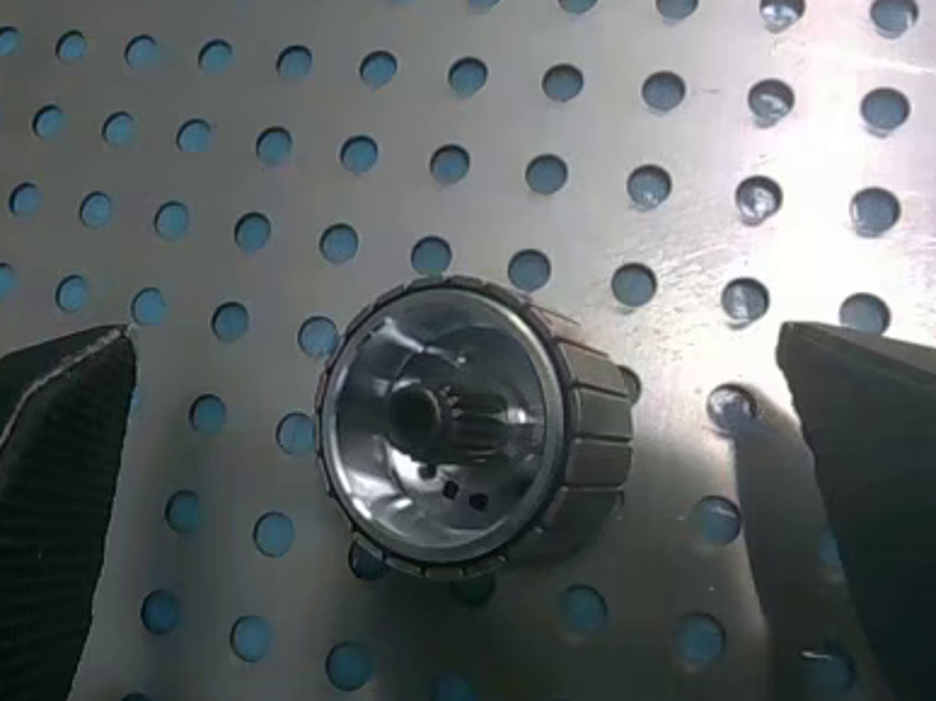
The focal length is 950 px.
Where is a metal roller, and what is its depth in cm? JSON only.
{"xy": [468, 436], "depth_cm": 10.8}
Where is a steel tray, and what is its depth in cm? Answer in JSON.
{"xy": [932, 51], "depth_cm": 13.0}
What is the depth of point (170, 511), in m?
0.144
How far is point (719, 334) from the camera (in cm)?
12.9
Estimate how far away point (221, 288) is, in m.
0.151
